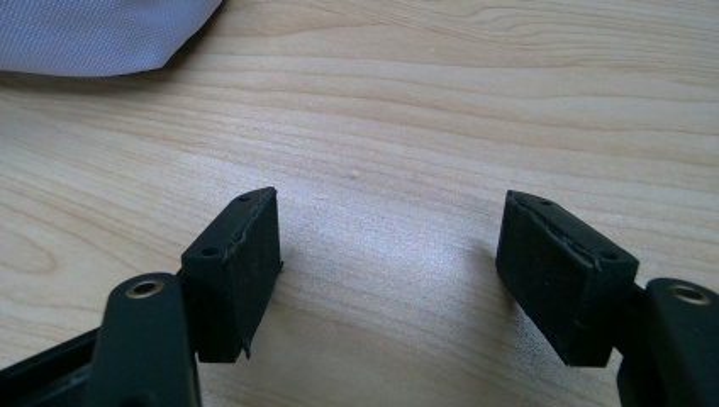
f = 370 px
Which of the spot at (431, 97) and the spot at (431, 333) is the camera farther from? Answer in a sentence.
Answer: The more distant is the spot at (431, 97).
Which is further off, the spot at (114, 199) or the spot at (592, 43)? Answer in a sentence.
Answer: That would be the spot at (592, 43).
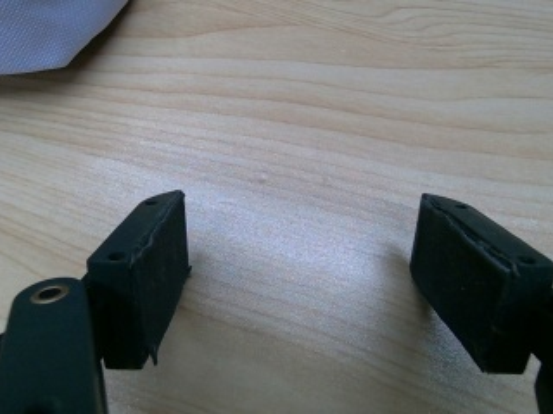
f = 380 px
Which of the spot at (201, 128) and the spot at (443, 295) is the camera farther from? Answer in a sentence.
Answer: The more distant is the spot at (201, 128).
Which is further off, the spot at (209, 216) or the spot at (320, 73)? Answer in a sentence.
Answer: That would be the spot at (320, 73).
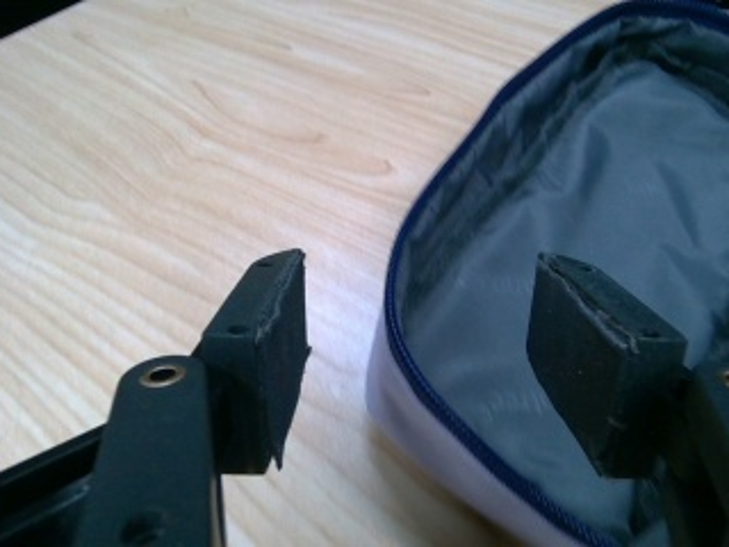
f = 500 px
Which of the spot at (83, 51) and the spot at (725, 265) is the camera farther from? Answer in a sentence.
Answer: The more distant is the spot at (83, 51).
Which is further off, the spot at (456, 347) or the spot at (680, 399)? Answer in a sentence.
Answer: That would be the spot at (456, 347).
